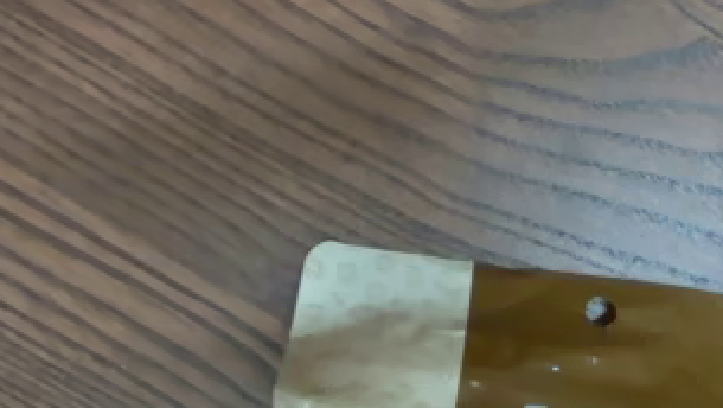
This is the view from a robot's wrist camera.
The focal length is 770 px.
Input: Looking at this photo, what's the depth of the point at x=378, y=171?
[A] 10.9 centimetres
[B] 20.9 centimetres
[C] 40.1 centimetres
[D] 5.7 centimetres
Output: B
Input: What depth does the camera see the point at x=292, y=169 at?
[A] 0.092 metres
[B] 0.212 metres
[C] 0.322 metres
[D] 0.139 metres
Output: B
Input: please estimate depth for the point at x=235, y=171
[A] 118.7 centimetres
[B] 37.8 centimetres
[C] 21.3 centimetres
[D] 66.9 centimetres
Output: C
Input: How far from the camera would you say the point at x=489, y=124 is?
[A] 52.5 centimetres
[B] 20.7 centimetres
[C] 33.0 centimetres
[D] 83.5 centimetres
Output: B
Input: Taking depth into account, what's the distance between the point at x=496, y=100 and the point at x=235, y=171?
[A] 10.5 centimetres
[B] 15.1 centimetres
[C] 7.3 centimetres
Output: C
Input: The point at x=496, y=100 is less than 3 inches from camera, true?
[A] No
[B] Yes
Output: A
